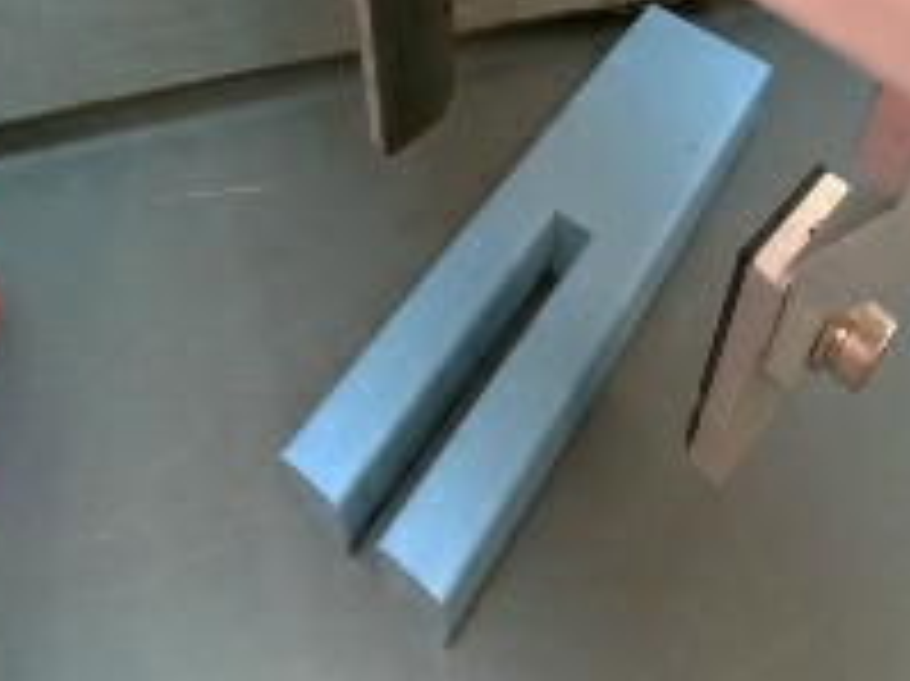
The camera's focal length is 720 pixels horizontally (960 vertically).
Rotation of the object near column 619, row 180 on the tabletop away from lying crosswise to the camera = 52°
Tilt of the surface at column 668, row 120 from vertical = 89°
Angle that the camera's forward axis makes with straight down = 41°
